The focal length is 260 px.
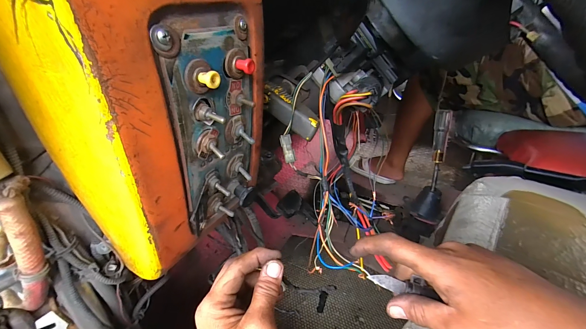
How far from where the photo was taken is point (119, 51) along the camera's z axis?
0.149 metres

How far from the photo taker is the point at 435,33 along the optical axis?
0.220 metres

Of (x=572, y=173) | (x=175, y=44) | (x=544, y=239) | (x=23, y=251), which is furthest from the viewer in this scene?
(x=572, y=173)

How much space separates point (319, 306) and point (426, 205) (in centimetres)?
44.4

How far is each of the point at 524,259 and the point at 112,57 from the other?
1.521ft

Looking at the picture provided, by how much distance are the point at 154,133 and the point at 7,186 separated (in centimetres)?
14.0

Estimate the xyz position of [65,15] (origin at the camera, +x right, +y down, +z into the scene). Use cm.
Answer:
(-11.0, -7.2, 12.5)

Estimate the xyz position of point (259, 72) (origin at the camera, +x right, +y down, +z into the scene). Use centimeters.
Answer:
(-3.4, -9.4, 26.3)

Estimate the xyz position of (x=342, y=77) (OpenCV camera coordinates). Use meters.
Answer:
(0.065, -0.113, 0.338)

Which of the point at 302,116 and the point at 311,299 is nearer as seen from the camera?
the point at 302,116

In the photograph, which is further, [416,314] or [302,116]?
[302,116]

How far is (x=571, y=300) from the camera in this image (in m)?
0.175

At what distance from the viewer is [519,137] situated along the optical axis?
702 millimetres

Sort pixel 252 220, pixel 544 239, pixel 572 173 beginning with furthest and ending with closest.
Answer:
pixel 572 173, pixel 252 220, pixel 544 239

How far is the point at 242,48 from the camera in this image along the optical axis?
9.16 inches

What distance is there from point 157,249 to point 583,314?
319 millimetres

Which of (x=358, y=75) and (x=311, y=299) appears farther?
(x=311, y=299)

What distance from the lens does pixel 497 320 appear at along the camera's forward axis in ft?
0.571

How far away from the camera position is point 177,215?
0.241 m

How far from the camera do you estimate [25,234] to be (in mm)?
231

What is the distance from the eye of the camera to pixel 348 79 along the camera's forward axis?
338 mm

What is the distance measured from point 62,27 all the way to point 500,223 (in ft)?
1.669

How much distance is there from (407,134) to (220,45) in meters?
0.958
